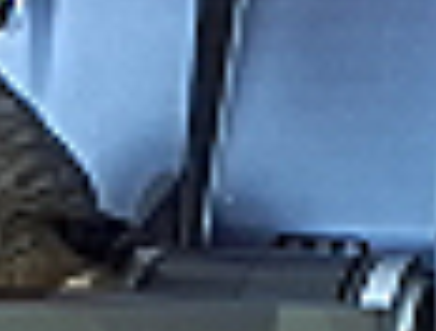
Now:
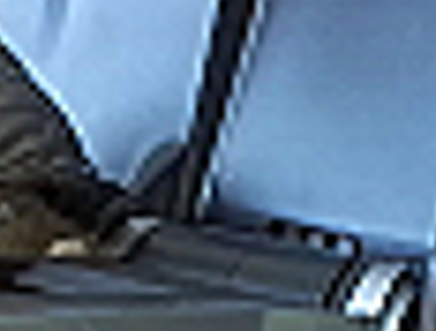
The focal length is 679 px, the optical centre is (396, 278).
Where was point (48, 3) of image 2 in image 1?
[34, 56]
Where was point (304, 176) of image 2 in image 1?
[302, 190]
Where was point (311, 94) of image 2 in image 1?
[298, 108]
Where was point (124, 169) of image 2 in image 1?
[126, 203]
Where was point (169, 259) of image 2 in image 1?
[177, 284]
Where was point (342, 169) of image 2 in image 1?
[337, 176]
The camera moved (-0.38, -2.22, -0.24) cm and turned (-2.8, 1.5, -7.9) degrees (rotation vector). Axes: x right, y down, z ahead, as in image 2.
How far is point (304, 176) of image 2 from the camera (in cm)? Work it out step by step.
In image 1: (302, 190)
Lens distortion: small
With the camera's turn undone = (302, 190) rotated by (2.8, -1.5, 7.9) degrees = (299, 142)
Disparity in y = 142 − 176 = -34 px
Pixels from centre = 142 − 278 = -136 px
Depth = (focal length × move down − pixels from centre × move ahead) / disparity = (679 × (-2.22) − (-136) × (-0.24)) / (-34) = (-1507.38 − 32.64) / (-34) = -1540.02 / (-34) = 45.3 cm
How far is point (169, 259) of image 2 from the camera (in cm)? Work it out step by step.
In image 1: (177, 284)
Lens distortion: small
With the camera's turn undone = (177, 284) rotated by (2.8, -1.5, 7.9) degrees = (160, 219)
Disparity in y = 219 − 259 = -40 px
Pixels from centre = 219 − 278 = -59 px
Depth = (focal length × move down − pixels from centre × move ahead) / disparity = (679 × (-2.22) − (-59) × (-0.24)) / (-40) = (-1507.38 − 14.16) / (-40) = -1521.54 / (-40) = 38.0 cm
